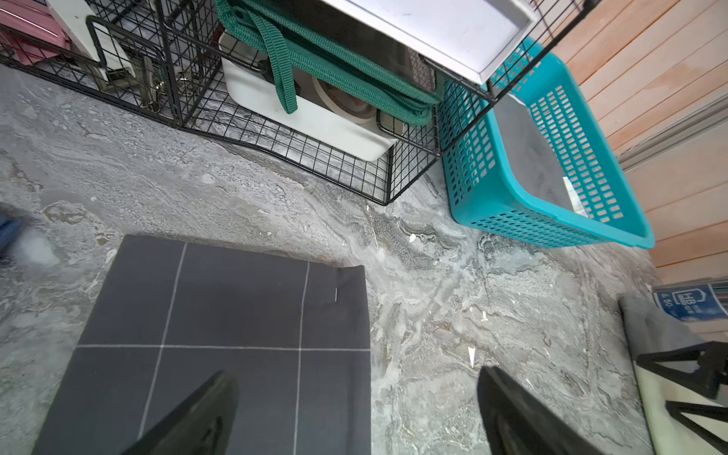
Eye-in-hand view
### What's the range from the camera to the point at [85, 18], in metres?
It's roughly 0.166 metres from the lens.

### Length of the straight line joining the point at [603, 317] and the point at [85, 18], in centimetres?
About 63.0 centimetres apart.

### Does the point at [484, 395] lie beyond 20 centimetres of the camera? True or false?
False.

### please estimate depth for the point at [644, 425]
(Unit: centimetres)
I'd estimate 32.4 centimetres.

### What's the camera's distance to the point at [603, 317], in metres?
Roughly 0.374 metres.

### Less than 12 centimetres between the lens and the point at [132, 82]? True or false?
False.

